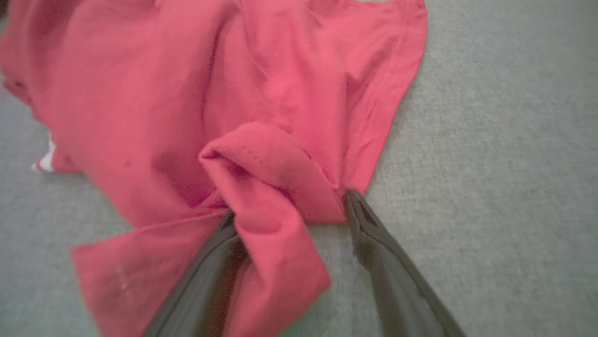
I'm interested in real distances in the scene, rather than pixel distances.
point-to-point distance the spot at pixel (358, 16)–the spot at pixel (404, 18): 3.2 centimeters.
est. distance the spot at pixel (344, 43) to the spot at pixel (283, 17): 4.1 centimeters.
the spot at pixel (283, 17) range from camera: 14.0 centimeters.
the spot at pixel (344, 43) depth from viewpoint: 14.3 centimeters.
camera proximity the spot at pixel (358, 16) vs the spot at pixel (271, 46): The spot at pixel (271, 46).
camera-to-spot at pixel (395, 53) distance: 13.9 centimeters.
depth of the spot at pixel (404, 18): 15.6 centimeters.
